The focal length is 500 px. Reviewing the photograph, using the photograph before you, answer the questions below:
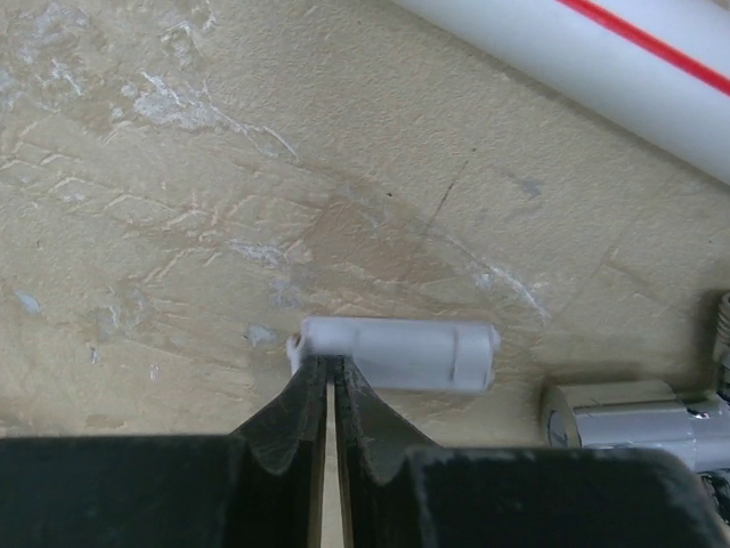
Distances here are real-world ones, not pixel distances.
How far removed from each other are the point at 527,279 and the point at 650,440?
5.1cm

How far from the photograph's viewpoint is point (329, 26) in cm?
11.5

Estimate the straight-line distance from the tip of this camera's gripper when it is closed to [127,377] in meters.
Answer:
0.071

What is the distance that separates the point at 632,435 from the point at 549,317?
1.40 inches

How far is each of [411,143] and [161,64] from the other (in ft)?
0.214

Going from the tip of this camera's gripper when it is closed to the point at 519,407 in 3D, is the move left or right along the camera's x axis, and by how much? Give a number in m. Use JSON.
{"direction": "right", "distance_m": 0.058}

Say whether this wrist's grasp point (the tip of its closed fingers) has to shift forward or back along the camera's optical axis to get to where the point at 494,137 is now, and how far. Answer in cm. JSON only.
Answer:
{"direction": "back", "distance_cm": 2.4}

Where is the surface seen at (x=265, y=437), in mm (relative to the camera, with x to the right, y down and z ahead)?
(-17, 27, 81)

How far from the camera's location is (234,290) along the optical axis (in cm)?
14.5

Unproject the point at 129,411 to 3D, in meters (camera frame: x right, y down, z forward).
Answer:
(-0.082, 0.048, 0.167)

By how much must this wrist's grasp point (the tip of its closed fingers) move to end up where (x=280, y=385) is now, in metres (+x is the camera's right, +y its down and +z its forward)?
(-0.017, 0.008, 0.011)

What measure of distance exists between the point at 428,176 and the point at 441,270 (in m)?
0.026

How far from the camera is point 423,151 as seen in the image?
0.126 m

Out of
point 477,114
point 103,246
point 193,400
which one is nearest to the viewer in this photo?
point 477,114

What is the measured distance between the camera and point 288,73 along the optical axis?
0.120m

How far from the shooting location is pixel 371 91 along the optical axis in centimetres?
12.1

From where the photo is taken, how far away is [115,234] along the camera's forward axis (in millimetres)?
140

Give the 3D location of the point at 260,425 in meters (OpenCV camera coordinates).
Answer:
(-0.019, 0.027, 0.087)

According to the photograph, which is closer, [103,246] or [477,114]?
[477,114]

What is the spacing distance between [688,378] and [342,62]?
131mm

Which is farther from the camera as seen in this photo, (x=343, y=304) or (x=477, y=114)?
(x=343, y=304)

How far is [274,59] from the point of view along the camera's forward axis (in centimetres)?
11.9

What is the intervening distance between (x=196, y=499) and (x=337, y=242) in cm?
10.9

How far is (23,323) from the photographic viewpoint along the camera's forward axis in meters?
0.155

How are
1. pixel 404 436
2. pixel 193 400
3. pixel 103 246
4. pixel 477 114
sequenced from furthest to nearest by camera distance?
pixel 193 400 > pixel 103 246 > pixel 477 114 > pixel 404 436

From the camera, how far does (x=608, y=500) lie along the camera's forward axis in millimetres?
32
